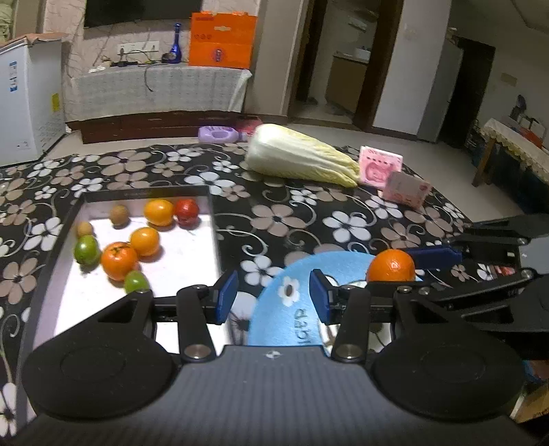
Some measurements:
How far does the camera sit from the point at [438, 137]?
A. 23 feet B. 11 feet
B

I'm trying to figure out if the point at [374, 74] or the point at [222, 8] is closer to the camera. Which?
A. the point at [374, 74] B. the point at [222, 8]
B

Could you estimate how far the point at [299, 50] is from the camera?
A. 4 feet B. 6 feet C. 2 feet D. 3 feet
B

